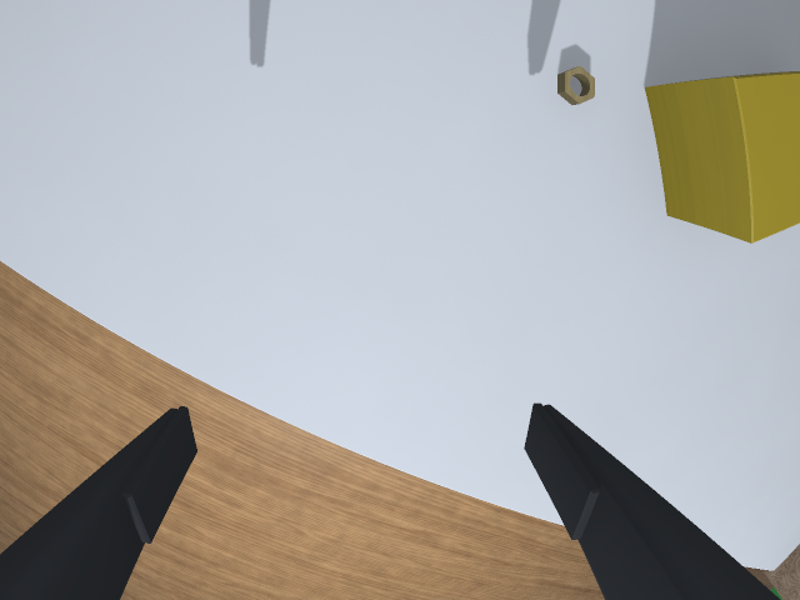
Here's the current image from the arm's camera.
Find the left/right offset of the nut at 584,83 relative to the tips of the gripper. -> Right: 0.084 m.
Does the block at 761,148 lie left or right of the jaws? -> Right.
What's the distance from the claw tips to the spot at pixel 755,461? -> ~0.318 m.
